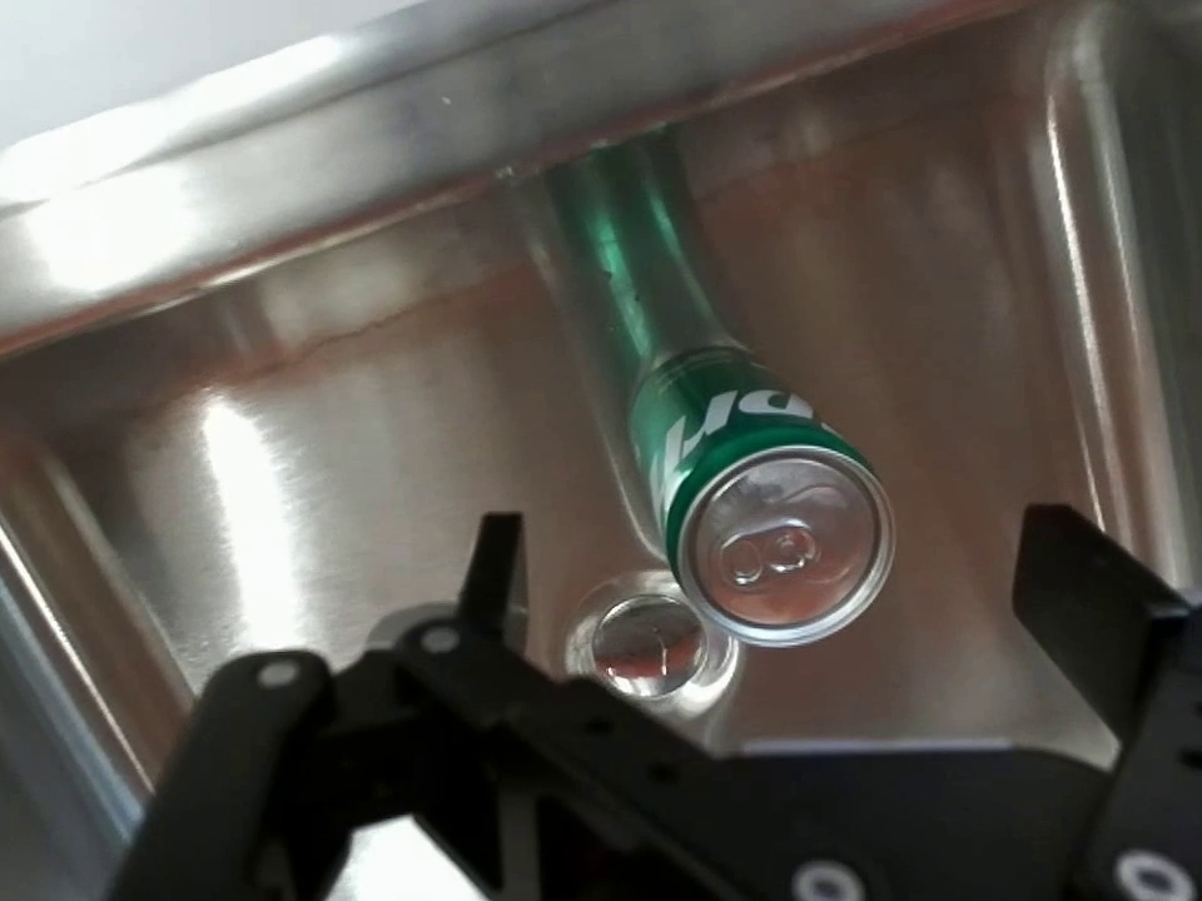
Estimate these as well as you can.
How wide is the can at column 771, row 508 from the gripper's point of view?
About 2.0 inches.
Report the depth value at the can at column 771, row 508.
Close to 8.7 inches.
